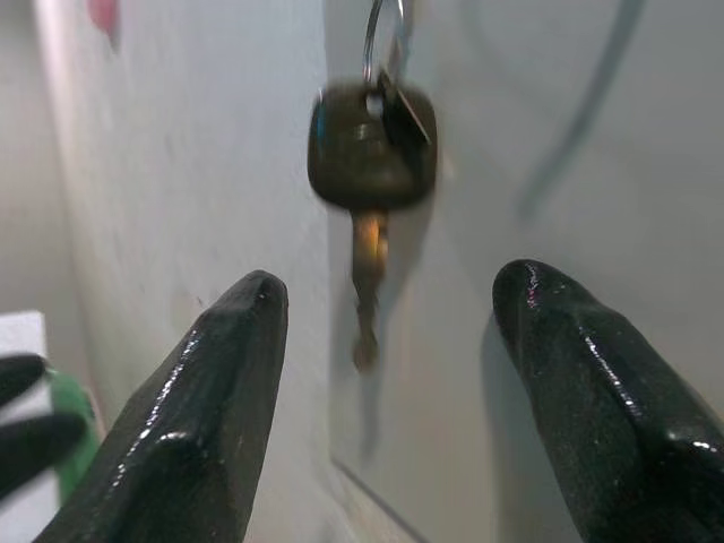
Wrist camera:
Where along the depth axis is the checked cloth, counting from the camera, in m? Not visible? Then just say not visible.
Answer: not visible
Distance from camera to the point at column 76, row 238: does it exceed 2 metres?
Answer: no
